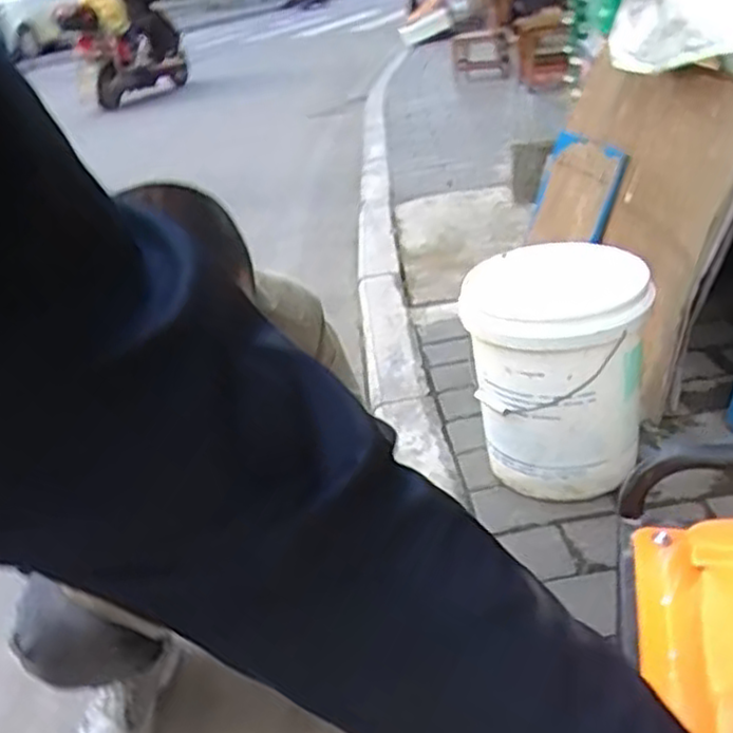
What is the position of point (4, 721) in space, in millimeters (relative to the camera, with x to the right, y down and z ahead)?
(-623, 612, 1324)

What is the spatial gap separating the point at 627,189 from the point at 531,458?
92.8 cm

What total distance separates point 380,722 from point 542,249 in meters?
1.242

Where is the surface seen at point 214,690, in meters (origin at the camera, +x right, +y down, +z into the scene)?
(-0.281, 0.601, 1.427)

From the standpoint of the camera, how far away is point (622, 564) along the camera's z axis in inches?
28.01

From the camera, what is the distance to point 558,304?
127.3 cm

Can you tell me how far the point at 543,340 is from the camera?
4.080 ft

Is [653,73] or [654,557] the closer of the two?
[654,557]

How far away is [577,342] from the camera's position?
1.240 m

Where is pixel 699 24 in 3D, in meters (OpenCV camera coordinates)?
(0.655, -0.672, 1.511)

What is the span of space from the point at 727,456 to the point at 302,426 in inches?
22.18

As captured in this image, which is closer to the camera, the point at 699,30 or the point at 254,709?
the point at 254,709

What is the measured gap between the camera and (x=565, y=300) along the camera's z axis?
4.207 ft

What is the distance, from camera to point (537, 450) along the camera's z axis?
1.381 m

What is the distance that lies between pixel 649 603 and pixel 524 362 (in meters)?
0.626

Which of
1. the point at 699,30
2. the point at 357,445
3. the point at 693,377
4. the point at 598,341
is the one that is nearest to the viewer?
the point at 357,445

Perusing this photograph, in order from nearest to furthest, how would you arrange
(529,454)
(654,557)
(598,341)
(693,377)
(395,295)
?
(654,557)
(598,341)
(529,454)
(693,377)
(395,295)

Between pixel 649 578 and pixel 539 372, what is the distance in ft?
1.958

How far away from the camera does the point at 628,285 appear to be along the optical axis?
1264mm

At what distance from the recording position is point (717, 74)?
1.569 m

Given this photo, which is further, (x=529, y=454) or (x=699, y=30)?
(x=699, y=30)

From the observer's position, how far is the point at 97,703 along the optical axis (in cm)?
126.0

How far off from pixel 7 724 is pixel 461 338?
4.541 ft
